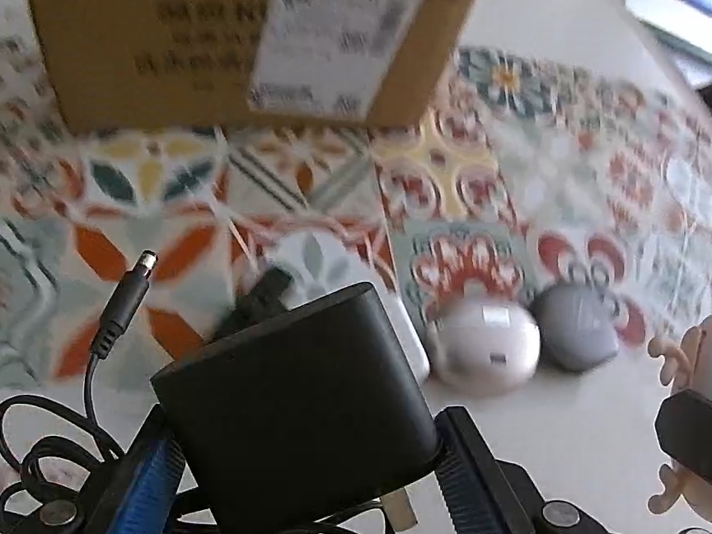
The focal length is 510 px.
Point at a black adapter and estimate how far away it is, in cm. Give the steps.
Position in the image: (297, 418)
Opposite edges: (189, 466), (410, 370)
Span in the image = √((410 − 189)² + (466 − 370)²) = 241 px
Physical span ≈ 5.1 cm
Depth = focal length × physical span / span in the image = 510 × 5.1 / 241 = 10.8 cm
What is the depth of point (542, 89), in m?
0.390
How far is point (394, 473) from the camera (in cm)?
10.0
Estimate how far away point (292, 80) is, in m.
0.276
